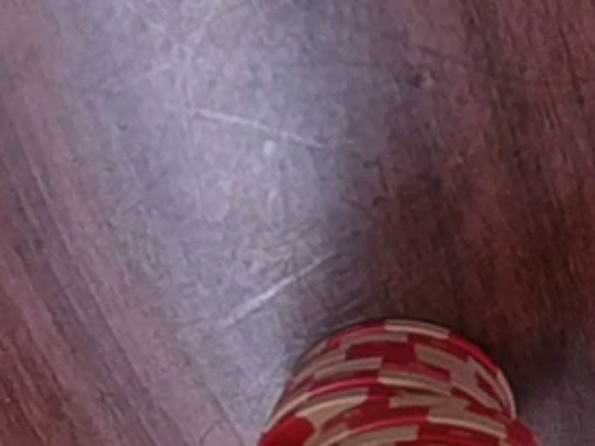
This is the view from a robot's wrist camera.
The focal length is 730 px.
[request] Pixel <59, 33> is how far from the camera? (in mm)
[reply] The distance between the lens and pixel <59, 33> is 113 millimetres.
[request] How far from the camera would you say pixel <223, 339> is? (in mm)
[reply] The camera is separated from pixel <223, 339> by 124 millimetres.
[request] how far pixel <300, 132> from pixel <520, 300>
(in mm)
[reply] Pixel <300, 132> and pixel <520, 300> are 43 millimetres apart.
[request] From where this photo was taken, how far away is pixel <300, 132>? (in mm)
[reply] The estimated depth of pixel <300, 132> from the camera is 110 millimetres.
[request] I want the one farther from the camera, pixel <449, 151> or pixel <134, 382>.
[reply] Of pixel <449, 151> and pixel <134, 382>, the more distant from the viewpoint is pixel <134, 382>.
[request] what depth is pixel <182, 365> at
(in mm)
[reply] The range from the camera to pixel <182, 365> is 128 millimetres.
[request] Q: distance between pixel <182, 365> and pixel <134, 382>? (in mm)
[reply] Pixel <182, 365> and pixel <134, 382> sit about 11 millimetres from each other.
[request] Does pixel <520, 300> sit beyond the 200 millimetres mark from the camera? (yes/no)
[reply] No.
